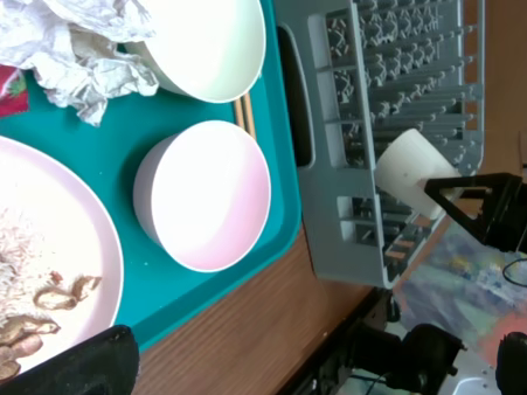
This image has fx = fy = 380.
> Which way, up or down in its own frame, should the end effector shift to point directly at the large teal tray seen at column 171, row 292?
For pointing at the large teal tray seen at column 171, row 292, the required vertical shift in the end effector's frame is down.
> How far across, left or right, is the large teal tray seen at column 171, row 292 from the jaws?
Looks like 12.8 centimeters to the left.
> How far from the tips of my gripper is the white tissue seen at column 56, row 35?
The fingertips are 21.9 centimeters from the white tissue seen at column 56, row 35.
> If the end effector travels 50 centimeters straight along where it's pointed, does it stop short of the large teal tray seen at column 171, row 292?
Nope
